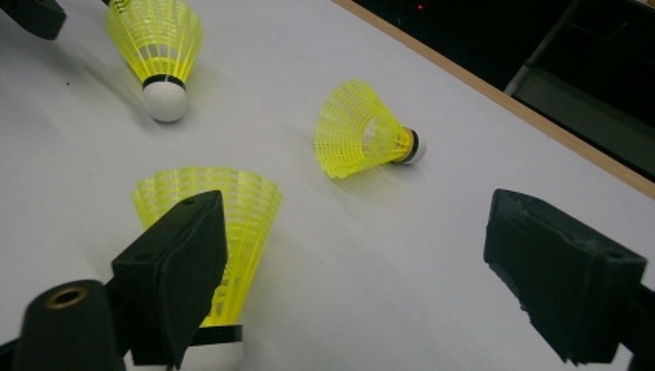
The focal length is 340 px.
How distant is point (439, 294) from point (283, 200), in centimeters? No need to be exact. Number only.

11

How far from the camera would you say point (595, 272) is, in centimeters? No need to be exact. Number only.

6

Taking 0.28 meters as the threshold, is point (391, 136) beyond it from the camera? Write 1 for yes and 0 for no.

0

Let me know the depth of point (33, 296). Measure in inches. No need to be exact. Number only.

5

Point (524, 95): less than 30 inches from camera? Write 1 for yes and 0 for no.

0

